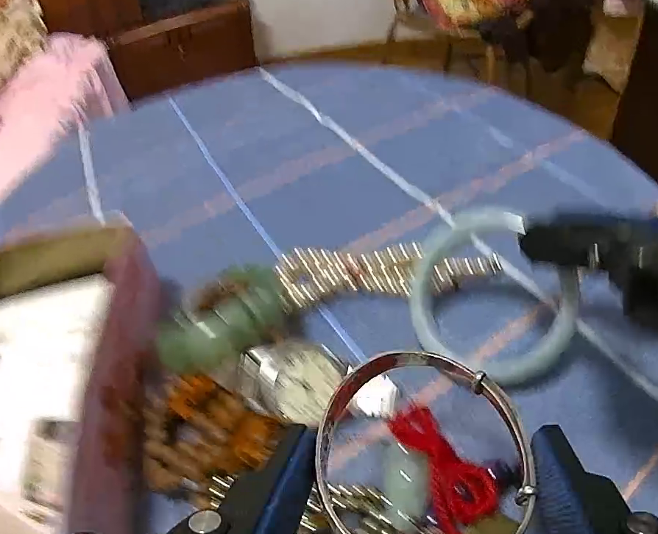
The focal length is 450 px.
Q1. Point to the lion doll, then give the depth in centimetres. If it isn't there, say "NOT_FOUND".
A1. NOT_FOUND

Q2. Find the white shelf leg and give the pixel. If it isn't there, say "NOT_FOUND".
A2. NOT_FOUND

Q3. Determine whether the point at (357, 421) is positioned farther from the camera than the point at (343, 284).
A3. No.

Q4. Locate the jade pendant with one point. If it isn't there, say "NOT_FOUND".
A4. (447, 472)

